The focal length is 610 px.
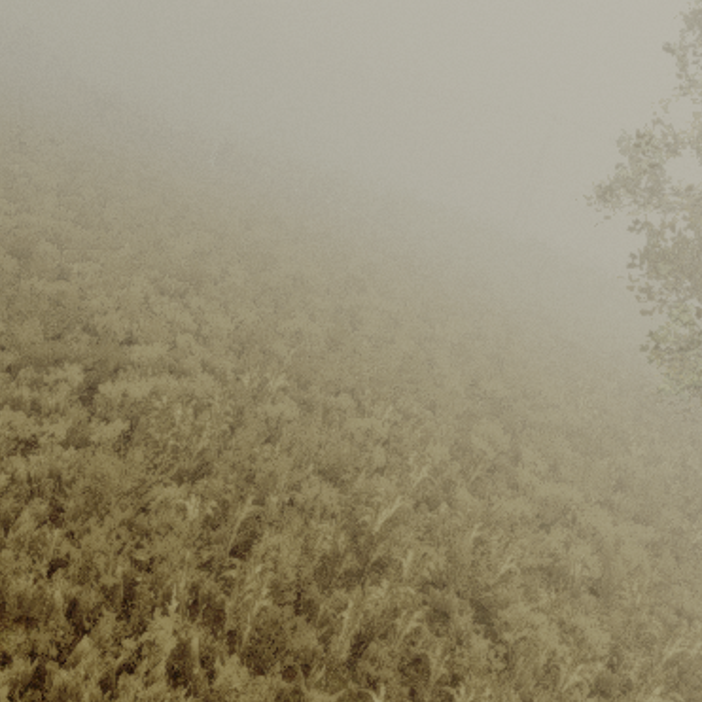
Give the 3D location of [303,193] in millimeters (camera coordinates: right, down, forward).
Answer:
(-2694, -9094, 33403)

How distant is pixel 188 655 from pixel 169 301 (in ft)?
24.5

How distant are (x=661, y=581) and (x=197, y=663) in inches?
260

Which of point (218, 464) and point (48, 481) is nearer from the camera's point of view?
point (48, 481)

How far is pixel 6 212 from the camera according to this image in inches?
531

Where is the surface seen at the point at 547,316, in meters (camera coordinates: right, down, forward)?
(7.63, -1.49, 23.53)

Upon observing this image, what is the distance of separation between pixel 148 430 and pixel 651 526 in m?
7.34

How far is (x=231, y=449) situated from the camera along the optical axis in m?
8.12

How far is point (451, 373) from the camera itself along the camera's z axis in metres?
13.4

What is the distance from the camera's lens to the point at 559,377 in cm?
1672

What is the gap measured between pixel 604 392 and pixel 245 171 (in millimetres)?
24736

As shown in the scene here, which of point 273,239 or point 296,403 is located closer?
point 296,403

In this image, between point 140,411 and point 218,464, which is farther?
point 140,411

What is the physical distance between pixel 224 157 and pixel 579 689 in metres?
32.5

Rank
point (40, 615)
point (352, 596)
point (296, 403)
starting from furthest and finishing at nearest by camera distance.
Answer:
point (296, 403) → point (352, 596) → point (40, 615)

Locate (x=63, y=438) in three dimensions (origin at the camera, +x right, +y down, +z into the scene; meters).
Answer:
(-3.18, 0.90, 6.95)

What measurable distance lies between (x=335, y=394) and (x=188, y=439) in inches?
168

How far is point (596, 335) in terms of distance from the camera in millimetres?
23601

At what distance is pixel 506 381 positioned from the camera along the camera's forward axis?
1356 cm

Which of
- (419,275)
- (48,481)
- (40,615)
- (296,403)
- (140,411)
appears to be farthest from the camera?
(419,275)

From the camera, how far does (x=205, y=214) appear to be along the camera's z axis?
65.3 feet

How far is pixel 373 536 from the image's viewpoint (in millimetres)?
7242
